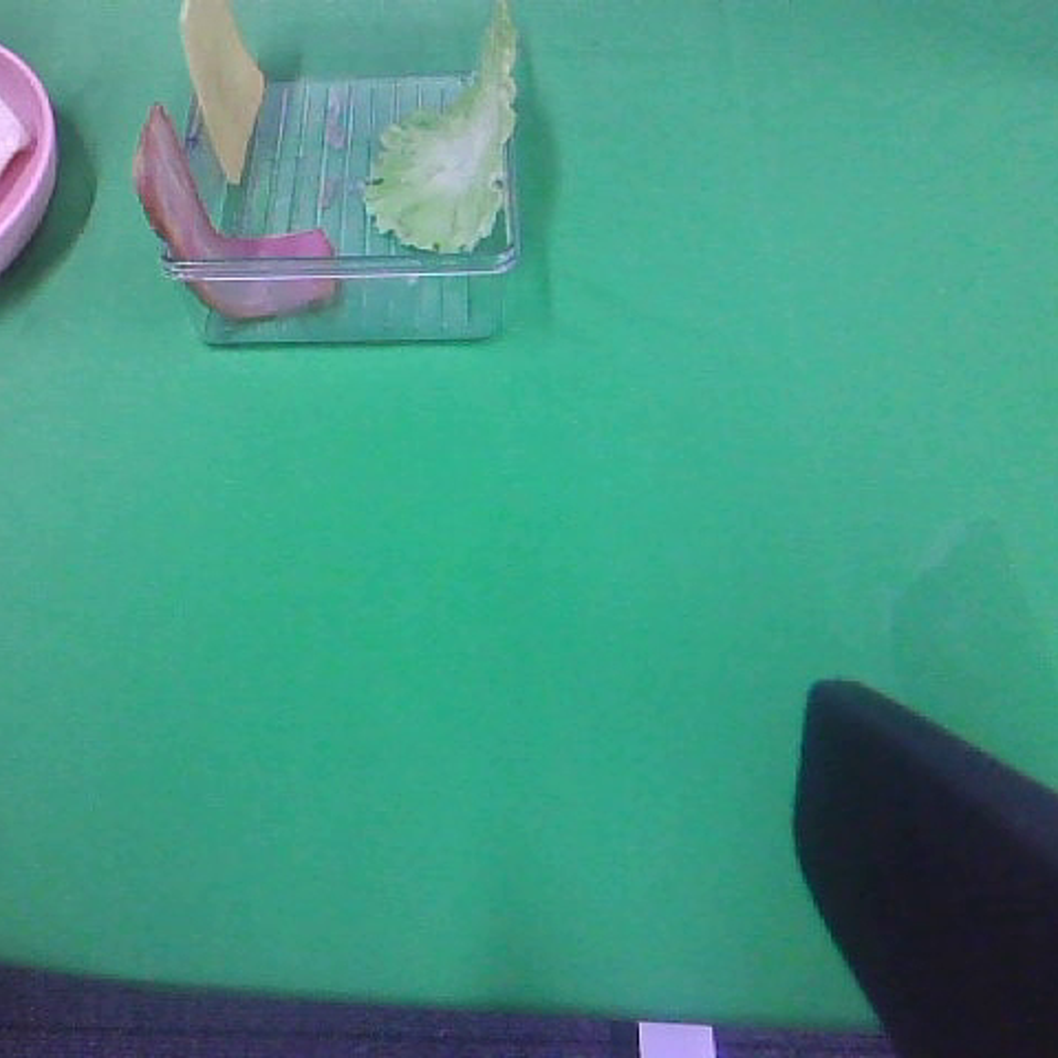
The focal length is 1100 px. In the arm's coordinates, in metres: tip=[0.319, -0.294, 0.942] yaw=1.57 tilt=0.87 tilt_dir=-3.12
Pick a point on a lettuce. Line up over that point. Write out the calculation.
Lettuce: at (433, 192)
Going straight down, the gripper lands at: (365, 976)
Gap right in the image: about 0.032 m
Gap up in the image: about 0.315 m
Image right, in the arm's axes = (cos(yaw), sin(yaw)) = (cos(1.57), sin(1.57)) = (0.001, 1.000)
Image up, in the arm's axes = (-sin(yaw), cos(yaw)) = (-1.000, 0.001)
Move = gap right * image right + gap up * image up = 0.032 * (0.001, 1.000) + 0.315 * (-1.000, 0.001) = (-0.315, 0.032) m
Target = tip + move = (0.319, -0.294) + (-0.315, 0.032) = (0.004, -0.262) m
Distance to move = sqrt((-0.315)^2 + 0.032^2) = 0.317 m
Lined up to begin with (within 0.02 m)? 0.317 >= 0.02, so no
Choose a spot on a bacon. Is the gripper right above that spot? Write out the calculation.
Bacon: at (173, 203)
Going straight down, the gripper lands at: (365, 976)
Gap right in the image: about -0.069 m
Gap up in the image: about 0.257 m
Image right, in the arm's axes = (cos(yaw), sin(yaw)) = (cos(1.57), sin(1.57)) = (0.001, 1.000)
Image up, in the arm's axes = (-sin(yaw), cos(yaw)) = (-1.000, 0.001)
Move = gap right * image right + gap up * image up = -0.069 * (0.001, 1.000) + 0.257 * (-1.000, 0.001) = (-0.257, -0.069) m
Target = tip + move = (0.319, -0.294) + (-0.257, -0.069) = (0.062, -0.363) m
Distance to move = sqrt((-0.257)^2 + (-0.069)^2) = 0.266 m
Lined up (within 0.02 m)? 0.266 >= 0.02, so no
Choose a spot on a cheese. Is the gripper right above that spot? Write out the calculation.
Cheese: at (225, 76)
Going straight down, the gripper lands at: (365, 976)
Gap right in the image: about -0.059 m
Gap up in the image: about 0.367 m
Image right, in the arm's axes = (cos(yaw), sin(yaw)) = (cos(1.57), sin(1.57)) = (0.001, 1.000)
Image up, in the arm's axes = (-sin(yaw), cos(yaw)) = (-1.000, 0.001)
Move = gap right * image right + gap up * image up = -0.059 * (0.001, 1.000) + 0.367 * (-1.000, 0.001) = (-0.367, -0.059) m
Target = tip + move = (0.319, -0.294) + (-0.367, -0.059) = (-0.048, -0.353) m
Distance to move = sqrt((-0.367)^2 + (-0.059)^2) = 0.372 m
Lined up (within 0.02 m)? 0.372 >= 0.02, so no
